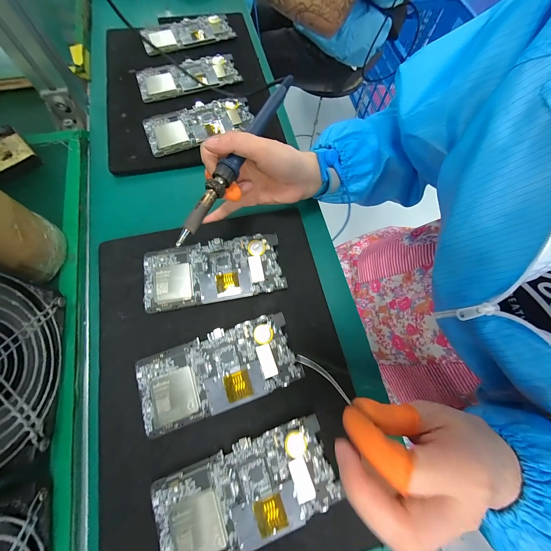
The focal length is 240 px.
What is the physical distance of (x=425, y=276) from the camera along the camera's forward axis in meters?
0.33

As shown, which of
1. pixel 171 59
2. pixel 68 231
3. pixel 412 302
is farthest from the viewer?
pixel 171 59

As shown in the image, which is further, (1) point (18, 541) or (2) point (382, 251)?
(2) point (382, 251)

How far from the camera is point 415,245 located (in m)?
0.36

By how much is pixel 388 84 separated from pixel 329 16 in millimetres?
815

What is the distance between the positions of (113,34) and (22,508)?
64.8 centimetres

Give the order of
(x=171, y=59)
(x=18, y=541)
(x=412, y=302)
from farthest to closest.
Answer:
(x=171, y=59), (x=412, y=302), (x=18, y=541)

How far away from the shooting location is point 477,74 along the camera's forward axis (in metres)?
0.20

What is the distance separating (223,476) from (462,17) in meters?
1.93

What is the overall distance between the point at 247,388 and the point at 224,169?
211 mm

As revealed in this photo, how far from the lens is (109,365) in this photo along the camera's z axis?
0.24m

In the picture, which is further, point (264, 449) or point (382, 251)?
point (382, 251)

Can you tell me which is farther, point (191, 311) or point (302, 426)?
point (191, 311)

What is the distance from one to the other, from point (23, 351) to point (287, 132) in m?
0.40

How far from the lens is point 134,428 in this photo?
224mm

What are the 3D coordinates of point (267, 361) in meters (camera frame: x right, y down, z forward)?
(-0.008, 0.087, 0.242)

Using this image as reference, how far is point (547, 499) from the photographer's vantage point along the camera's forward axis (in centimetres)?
15.6

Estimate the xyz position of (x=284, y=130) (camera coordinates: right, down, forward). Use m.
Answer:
(0.015, -0.224, 0.370)

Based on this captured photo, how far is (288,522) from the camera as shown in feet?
0.65

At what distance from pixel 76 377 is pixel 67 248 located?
0.14 m

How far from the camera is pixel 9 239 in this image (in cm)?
20.9

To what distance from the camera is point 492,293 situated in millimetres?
198

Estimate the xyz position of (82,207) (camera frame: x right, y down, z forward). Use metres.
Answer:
(-0.239, -0.085, 0.296)
